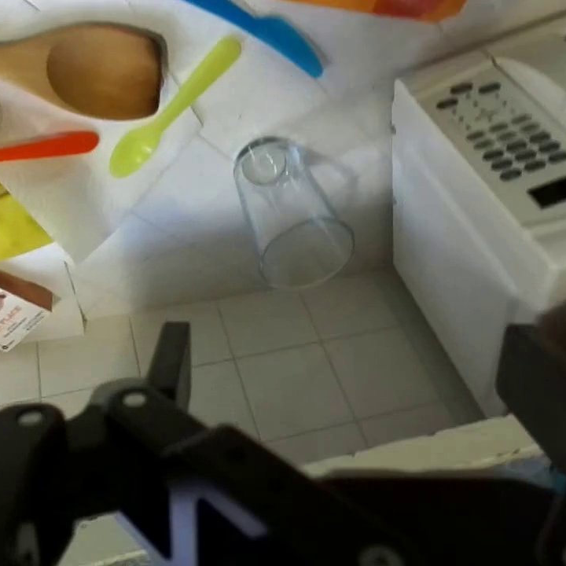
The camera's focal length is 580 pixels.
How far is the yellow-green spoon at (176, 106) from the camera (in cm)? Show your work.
Real size ≈ 15.7 cm
Endpoints: (111, 172), (240, 43)
Size in pixels = √((240 - 111)² + (172 - 43)²) = 182 px
Depth = focal length · real size / size in pixels = 580 · 15.7 / 182 = 50.0 cm
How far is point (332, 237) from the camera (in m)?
0.50
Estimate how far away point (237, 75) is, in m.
0.49
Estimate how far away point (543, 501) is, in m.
0.09
